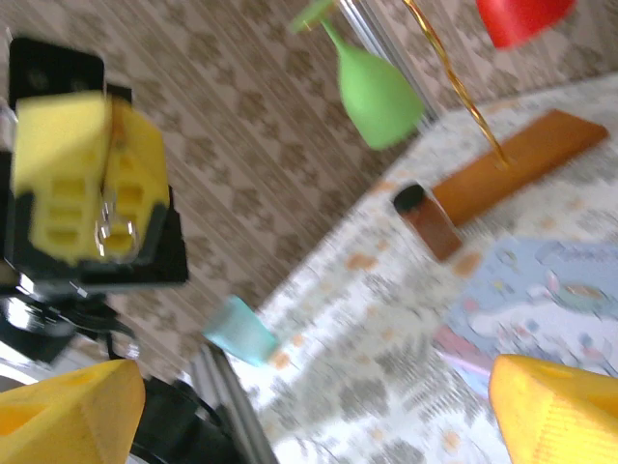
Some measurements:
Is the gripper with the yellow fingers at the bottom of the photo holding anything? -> No, there is nothing between its yellow fingers.
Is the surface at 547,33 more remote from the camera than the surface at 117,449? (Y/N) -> Y
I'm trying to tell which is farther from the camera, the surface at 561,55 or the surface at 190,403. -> The surface at 561,55 is farther.
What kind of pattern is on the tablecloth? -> It has a floral pattern with grey and orange shapes on a whitish background.
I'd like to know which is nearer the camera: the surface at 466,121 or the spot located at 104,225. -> The closer one is the spot located at 104,225.
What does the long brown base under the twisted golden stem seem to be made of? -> It looks like wood.
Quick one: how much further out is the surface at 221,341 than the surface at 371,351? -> It's 105 mm farther away.
